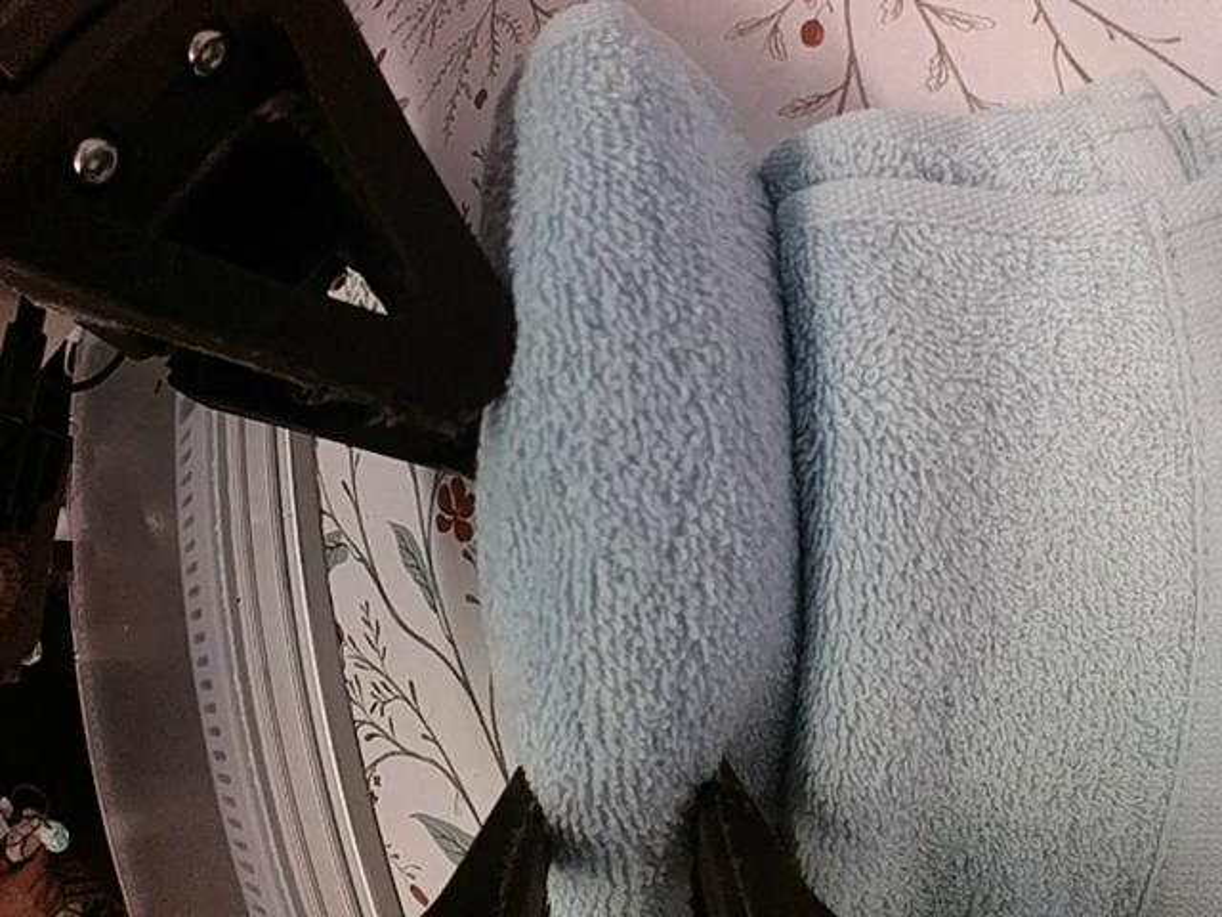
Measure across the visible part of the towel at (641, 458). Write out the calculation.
True size ≈ 4.7 cm
Endpoints: (479, 463), (788, 455)
Apparent size = √((788 - 479)² + (463 - 455)²) = 309 px
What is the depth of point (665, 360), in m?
0.086
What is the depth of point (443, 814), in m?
0.157
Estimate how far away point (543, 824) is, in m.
0.074
